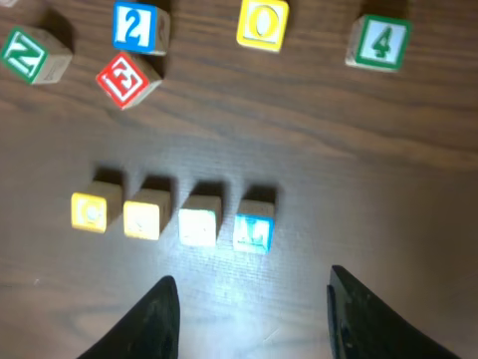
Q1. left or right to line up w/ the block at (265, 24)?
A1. Right

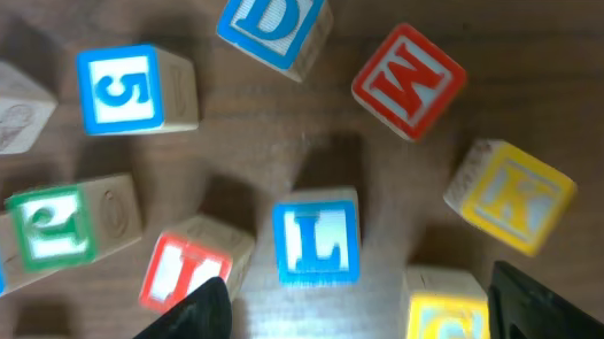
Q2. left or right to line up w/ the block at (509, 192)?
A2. Right

